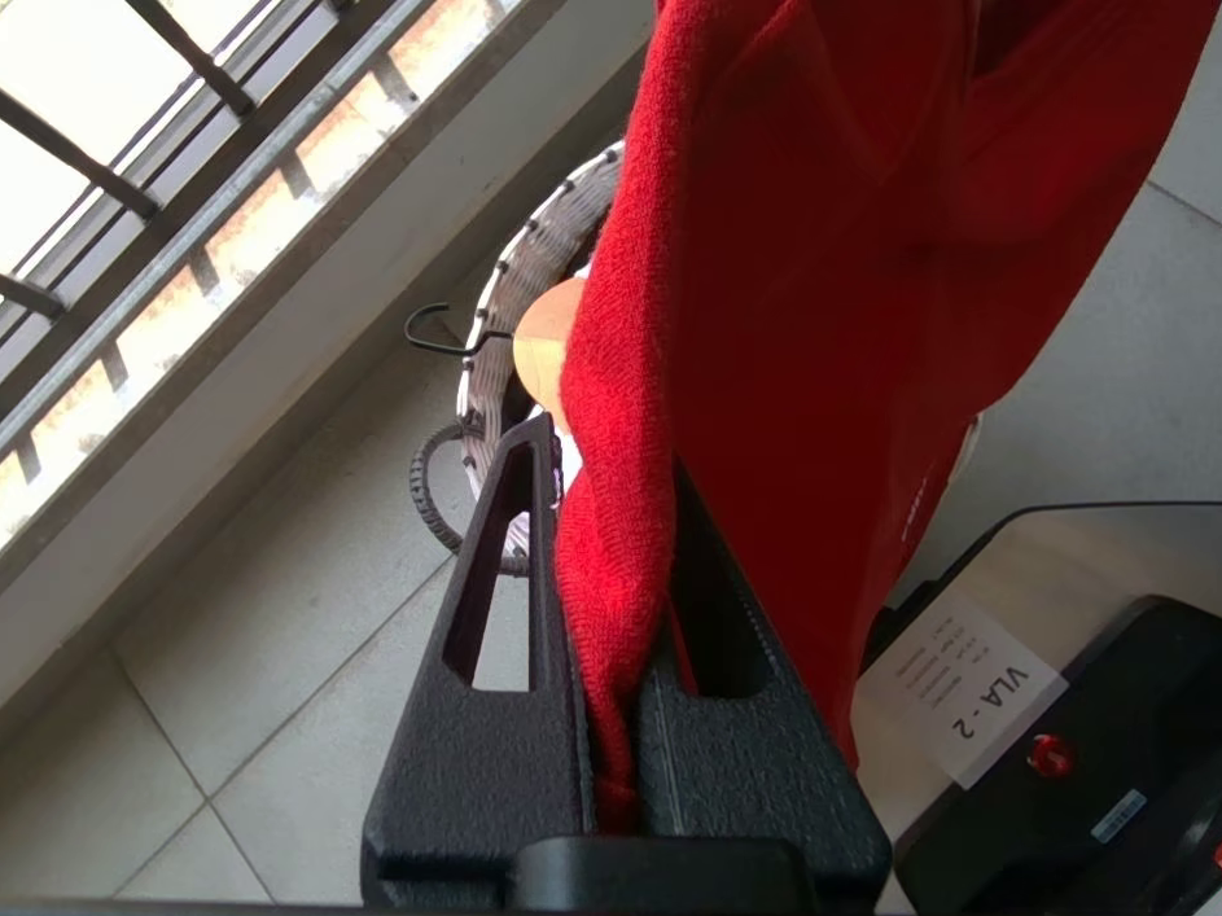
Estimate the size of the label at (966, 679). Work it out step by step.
Real span ≈ 9.8 cm
Endpoints: (912, 737), (1009, 634)
Span in pixels = √((1009 - 912)² + (737 - 634)²) = 141 px
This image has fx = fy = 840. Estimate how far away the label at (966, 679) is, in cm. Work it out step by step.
Distance = focal length × real span / span in pixels = 840 × 9.8 / 141 = 58.4 cm
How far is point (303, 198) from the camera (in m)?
0.790
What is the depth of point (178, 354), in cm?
79.9
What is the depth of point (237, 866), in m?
0.982
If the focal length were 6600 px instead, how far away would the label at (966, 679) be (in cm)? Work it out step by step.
Distance = focal length × real span / span in pixels = 6600 × 9.8 / 141 = 458.7 cm
